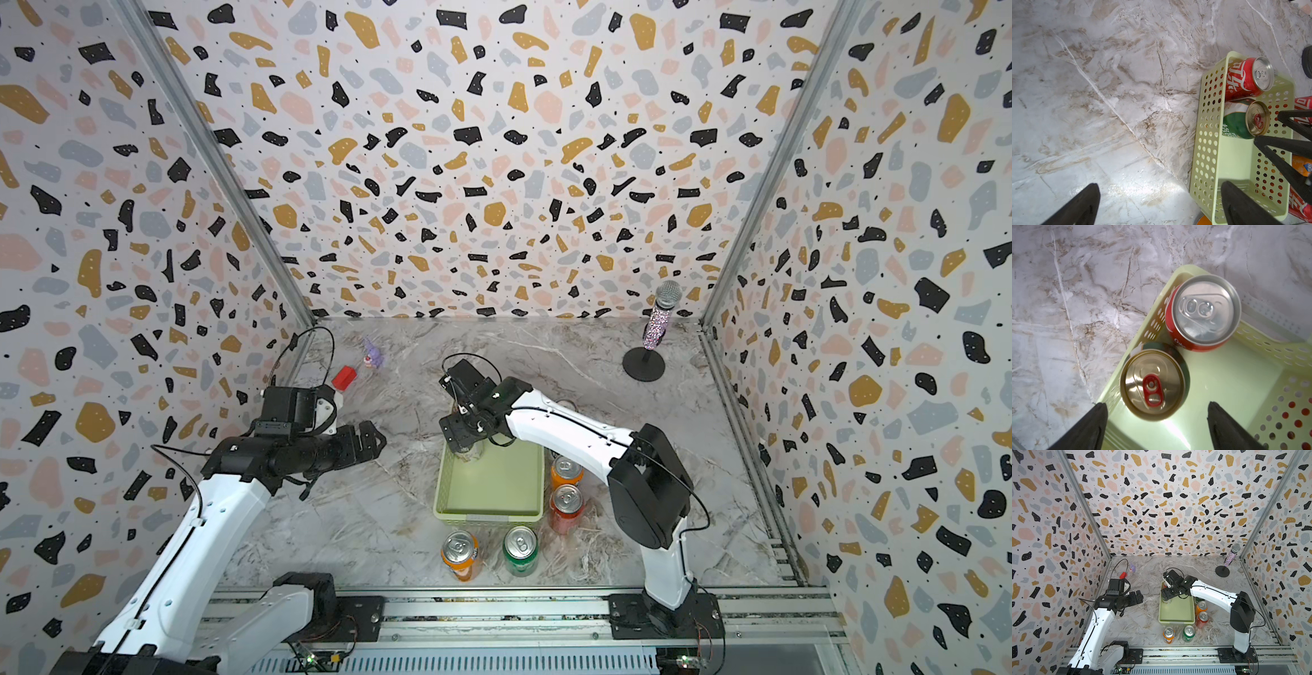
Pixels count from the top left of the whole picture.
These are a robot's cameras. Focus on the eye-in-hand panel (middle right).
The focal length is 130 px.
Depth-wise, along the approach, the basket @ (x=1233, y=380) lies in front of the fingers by 8.9 cm.
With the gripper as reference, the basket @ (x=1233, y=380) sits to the right.
